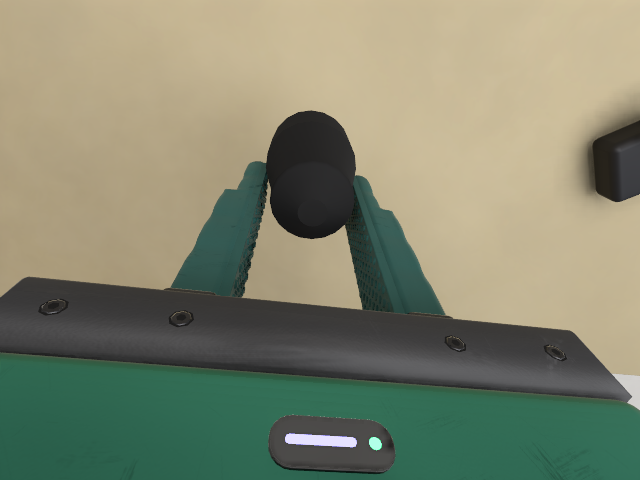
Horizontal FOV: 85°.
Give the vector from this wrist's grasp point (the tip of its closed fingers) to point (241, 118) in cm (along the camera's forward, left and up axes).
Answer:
(13.8, 6.9, 8.9)

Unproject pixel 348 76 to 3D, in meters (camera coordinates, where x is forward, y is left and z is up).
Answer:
(0.329, -0.027, 0.154)

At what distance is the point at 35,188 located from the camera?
371 mm

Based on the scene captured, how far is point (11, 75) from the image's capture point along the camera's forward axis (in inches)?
12.48

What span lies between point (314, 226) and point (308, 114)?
0.079 meters

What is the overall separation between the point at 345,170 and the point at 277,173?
0.096 feet

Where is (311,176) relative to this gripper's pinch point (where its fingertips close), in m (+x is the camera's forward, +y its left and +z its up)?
(-0.069, -0.004, -0.006)

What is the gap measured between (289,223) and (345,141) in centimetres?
5.7

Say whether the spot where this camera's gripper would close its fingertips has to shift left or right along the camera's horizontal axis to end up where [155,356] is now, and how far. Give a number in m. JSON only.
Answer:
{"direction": "left", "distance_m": 0.021}

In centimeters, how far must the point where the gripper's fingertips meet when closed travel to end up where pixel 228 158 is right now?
18.8

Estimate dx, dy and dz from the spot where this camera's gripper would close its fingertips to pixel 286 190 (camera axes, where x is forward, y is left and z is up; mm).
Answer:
(-66, 6, -11)

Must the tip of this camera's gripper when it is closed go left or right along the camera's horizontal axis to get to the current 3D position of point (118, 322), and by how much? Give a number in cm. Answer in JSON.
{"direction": "left", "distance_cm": 3.1}

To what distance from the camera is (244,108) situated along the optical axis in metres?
0.340

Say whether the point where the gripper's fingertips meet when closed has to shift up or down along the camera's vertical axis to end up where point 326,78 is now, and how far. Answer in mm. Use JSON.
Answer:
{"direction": "up", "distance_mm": 122}

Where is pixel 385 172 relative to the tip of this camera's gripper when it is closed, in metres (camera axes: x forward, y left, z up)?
(0.173, -0.079, 0.042)

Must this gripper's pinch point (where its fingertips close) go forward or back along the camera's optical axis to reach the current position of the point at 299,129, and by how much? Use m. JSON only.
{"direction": "back", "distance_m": 0.037}

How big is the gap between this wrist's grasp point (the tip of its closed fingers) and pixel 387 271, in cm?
10.1

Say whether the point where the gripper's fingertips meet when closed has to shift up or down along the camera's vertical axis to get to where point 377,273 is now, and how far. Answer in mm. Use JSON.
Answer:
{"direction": "down", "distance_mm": 42}

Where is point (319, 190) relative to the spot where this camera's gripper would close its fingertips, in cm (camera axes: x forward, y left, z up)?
(-6.9, -0.8, -1.1)

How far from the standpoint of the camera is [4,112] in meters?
0.332
